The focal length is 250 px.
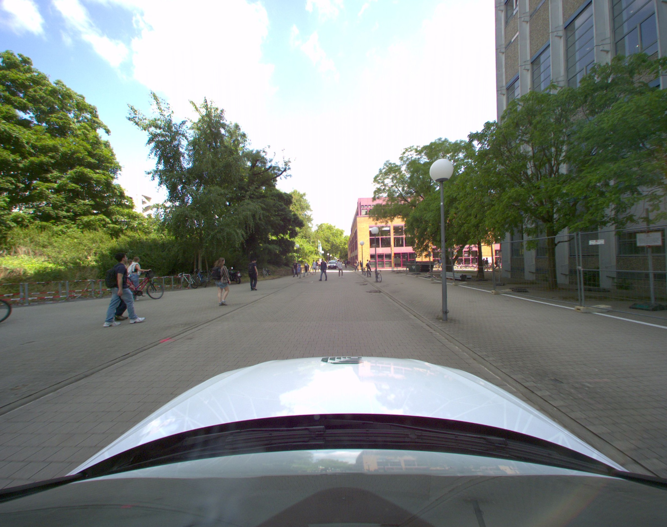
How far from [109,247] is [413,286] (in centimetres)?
1816

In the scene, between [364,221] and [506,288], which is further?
[364,221]

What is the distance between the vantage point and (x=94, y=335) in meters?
5.42

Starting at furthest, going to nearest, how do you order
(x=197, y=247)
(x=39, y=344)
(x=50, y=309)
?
(x=197, y=247)
(x=50, y=309)
(x=39, y=344)

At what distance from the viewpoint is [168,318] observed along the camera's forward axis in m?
7.13

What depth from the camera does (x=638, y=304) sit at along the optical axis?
20.8 ft

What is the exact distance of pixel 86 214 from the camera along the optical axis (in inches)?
802

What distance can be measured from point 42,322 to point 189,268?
433 inches

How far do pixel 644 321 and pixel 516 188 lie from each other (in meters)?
4.55

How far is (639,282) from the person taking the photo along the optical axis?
1223cm

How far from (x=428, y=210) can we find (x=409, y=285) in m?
6.06

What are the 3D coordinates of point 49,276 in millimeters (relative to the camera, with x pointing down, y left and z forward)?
(687, 13588, 11757)

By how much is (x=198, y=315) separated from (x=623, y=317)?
34.9ft

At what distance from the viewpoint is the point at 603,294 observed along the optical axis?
8492mm

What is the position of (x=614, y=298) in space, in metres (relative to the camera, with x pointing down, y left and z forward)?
(1.10, -8.48, 7.65)

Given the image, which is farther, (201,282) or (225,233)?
(201,282)

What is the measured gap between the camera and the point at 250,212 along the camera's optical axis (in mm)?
17688

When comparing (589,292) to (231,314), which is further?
(589,292)

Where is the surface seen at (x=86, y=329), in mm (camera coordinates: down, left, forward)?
(1605, 6095, 6049)

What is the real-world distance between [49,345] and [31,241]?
1560 cm

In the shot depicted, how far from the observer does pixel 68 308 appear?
28.8 feet

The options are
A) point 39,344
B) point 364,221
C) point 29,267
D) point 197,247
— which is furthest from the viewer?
point 364,221

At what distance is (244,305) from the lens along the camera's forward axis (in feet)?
29.7
